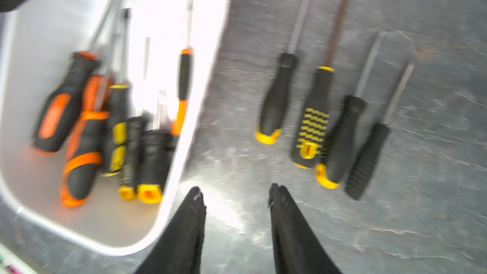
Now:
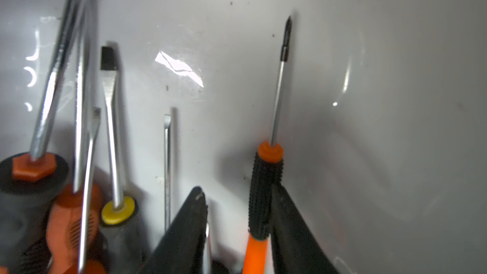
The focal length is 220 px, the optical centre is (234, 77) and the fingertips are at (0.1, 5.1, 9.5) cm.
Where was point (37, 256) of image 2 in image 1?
[79, 98]
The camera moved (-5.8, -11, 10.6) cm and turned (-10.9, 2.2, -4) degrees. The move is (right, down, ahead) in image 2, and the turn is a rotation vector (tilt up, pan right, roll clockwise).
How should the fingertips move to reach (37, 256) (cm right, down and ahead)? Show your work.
Match in image 1: (79, 98)
Lens distortion: small
With the camera's turn undone = (79, 98) rotated by (10.9, -2.2, 4) degrees = (66, 44)
Shift in y = 44 - 256 = -212 px
Pixels from centre = 44 - 77 = -33 px
Depth = (focal length * move down - pixels from centre * move ahead) / shift = (220 * (-11) - (-33) * 10.6) / (-212) = (-2420 - (-349.8)) / (-212) = -2070.2 / (-212) = 9.8 cm
Right of the camera ≈ -8.8 cm
Down from the camera ≈ 7.4 cm
From the fingertips = (right, down, depth) - fingertips = (-8.8, 7.4, 9.8) - (0.1, 5.1, 9.5) = (-8.9, 2.3, 0.3) cm
Between the fingers? no
